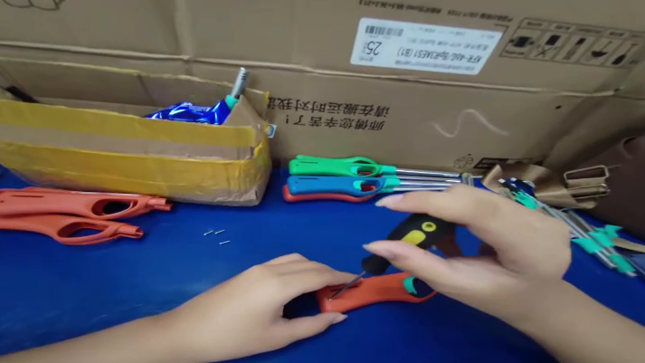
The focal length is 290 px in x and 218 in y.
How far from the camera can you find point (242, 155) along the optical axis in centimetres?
28.2

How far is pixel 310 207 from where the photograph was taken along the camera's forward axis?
0.374m

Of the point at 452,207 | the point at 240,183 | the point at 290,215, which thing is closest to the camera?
the point at 452,207

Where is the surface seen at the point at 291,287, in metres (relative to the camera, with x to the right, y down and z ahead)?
(-0.022, 0.099, 0.193)

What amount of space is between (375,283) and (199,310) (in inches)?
6.14

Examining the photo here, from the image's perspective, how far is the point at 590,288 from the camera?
0.342m

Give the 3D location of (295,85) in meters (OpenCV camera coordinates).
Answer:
(-0.031, -0.140, 0.355)

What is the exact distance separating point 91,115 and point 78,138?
0.034 meters

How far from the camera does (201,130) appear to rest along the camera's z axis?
25.5cm

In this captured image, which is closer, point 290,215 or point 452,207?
point 452,207

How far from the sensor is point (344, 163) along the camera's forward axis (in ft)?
1.398

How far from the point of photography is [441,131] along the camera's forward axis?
42.3 cm

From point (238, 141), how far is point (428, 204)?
0.618 feet

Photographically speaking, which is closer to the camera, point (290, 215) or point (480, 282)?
point (480, 282)

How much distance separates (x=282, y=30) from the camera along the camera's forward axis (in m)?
0.306

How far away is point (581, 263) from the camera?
36.5 cm

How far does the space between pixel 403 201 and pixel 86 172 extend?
31.6 cm

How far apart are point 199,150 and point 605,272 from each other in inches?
19.54

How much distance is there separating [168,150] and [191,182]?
0.051m

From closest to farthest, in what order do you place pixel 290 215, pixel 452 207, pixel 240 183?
pixel 452 207 → pixel 240 183 → pixel 290 215

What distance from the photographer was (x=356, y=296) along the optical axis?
0.807 ft

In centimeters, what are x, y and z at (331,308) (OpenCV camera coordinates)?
(0.8, 14.6, 23.4)
